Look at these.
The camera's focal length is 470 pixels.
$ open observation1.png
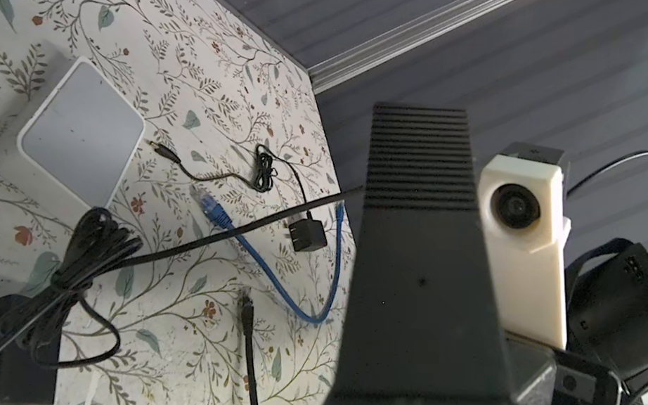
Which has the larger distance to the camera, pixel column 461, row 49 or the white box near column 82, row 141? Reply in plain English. That would be pixel column 461, row 49.
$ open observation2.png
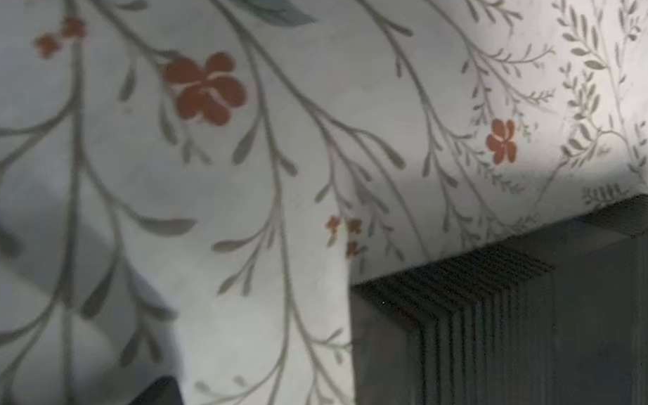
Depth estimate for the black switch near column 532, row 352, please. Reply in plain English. Its depth is about 12.6 centimeters.
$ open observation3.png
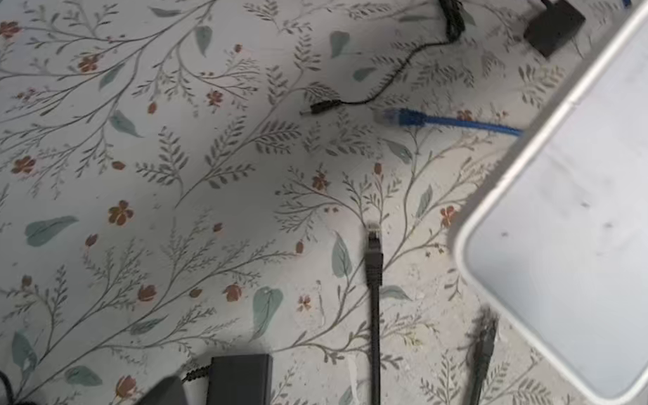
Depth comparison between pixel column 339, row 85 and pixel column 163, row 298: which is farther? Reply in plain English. Probably pixel column 339, row 85.
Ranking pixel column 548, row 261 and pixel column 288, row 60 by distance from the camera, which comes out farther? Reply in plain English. Pixel column 288, row 60 is the more distant one.
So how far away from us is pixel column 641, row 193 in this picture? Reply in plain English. Roughly 12.5 centimeters from the viewpoint.
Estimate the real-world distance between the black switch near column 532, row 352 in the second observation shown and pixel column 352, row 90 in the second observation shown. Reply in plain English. About 8.2 centimeters, straight-line.
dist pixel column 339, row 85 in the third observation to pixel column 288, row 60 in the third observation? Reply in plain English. 5.2 centimeters or so.
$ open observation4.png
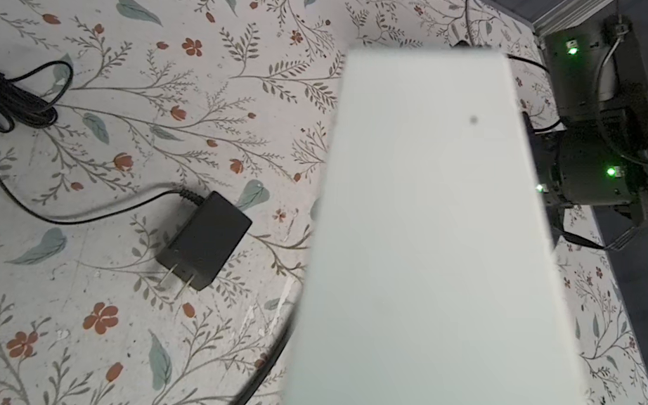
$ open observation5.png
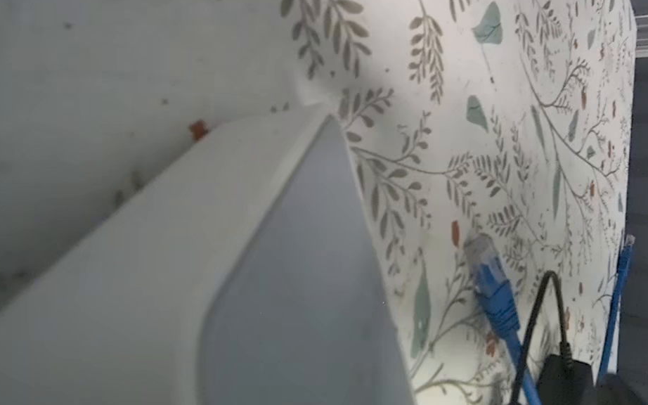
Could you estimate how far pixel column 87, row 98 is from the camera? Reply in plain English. Roughly 8.5 centimeters.
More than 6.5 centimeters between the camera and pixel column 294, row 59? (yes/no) yes
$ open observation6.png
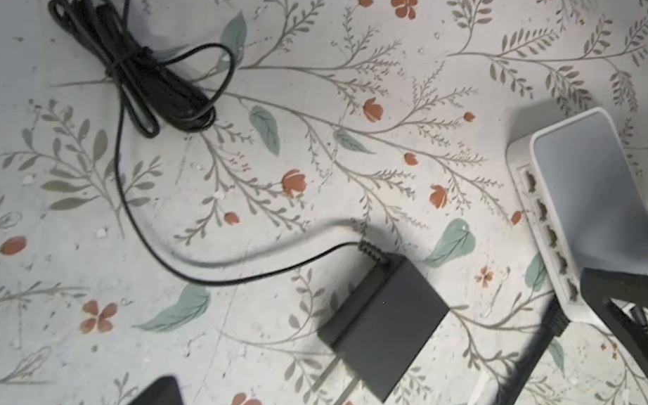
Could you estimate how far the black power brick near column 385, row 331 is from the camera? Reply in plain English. Close to 21.3 centimeters.
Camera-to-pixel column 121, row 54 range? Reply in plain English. Somewhere near 19.9 centimeters.
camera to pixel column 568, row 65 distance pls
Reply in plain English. Looks like 27.7 centimeters.
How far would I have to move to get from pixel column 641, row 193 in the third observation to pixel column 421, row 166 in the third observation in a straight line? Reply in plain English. Straight line: 26.3 centimeters.
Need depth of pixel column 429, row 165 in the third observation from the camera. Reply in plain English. About 38.7 centimeters from the camera.
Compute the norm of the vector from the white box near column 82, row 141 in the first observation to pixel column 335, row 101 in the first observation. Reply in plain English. Approximately 67.3 centimeters.
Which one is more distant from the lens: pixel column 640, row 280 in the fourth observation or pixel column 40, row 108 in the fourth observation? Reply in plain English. pixel column 640, row 280 in the fourth observation
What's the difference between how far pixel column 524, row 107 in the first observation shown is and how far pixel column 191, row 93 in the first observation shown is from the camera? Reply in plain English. Pixel column 524, row 107 in the first observation shown is farther by 27.5 centimeters.
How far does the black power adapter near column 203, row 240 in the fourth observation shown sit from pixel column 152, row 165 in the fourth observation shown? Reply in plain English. roughly 6.8 centimeters
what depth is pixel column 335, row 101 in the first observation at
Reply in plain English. The camera is 99.1 centimeters from pixel column 335, row 101 in the first observation.
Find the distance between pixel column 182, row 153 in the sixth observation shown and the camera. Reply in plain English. About 21.9 centimeters.
